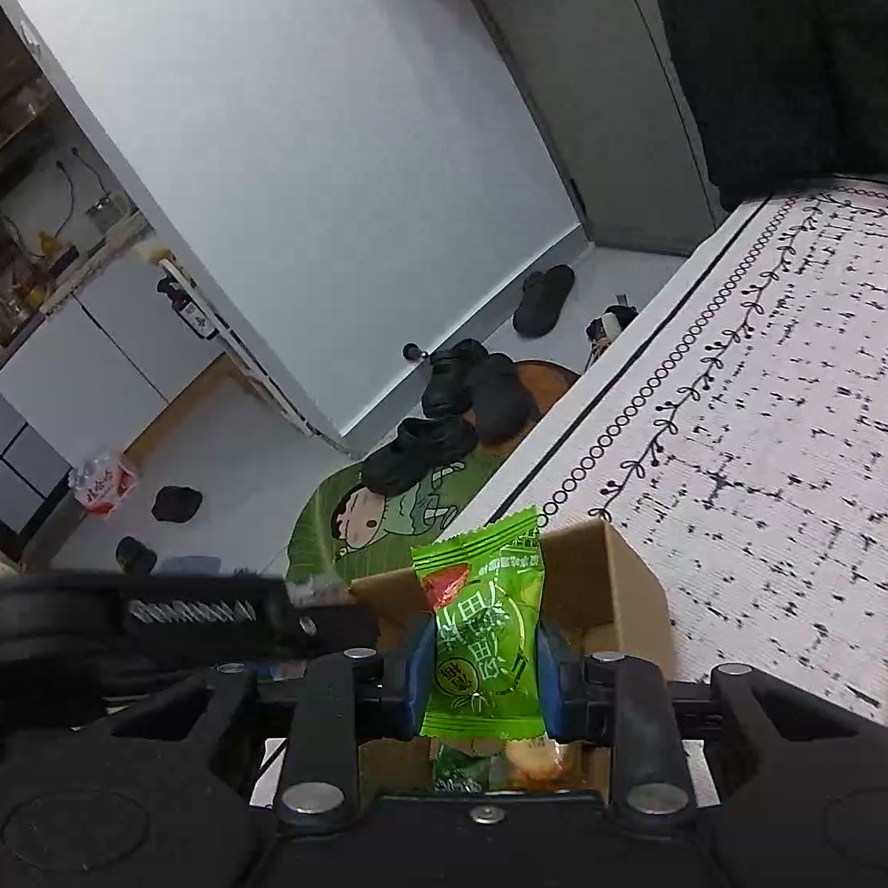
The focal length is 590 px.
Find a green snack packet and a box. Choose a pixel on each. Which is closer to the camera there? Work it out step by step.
Green snack packet: at (480, 578), depth ≈ 14.0 cm
Box: at (633, 617), depth ≈ 24.4 cm
Comparison: 14.0 < 24.4
Closer: green snack packet
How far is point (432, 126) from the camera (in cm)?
123.1
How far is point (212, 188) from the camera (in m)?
1.004
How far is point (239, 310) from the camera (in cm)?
114.9
